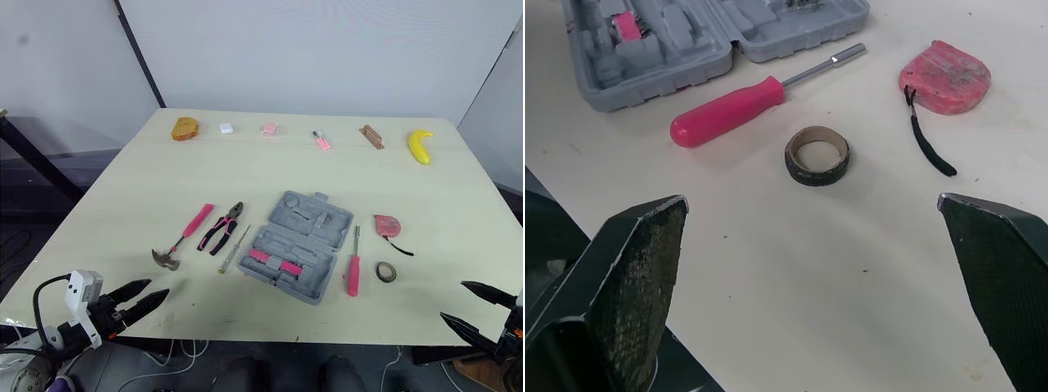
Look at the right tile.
Q1. How far away does pixel column 1010, row 344 sit from the point where this was shot, in millimeters?
A1. Approximately 73 mm.

Q2. How far is pixel column 599, row 312 from the tape roll at pixel column 816, row 154, in millimeters?
A2. Straight line: 217 mm.

Q3. In this image, which is closer: pixel column 1013, row 297 or the tape roll at pixel column 816, row 154?
A3. The nearer one is pixel column 1013, row 297.

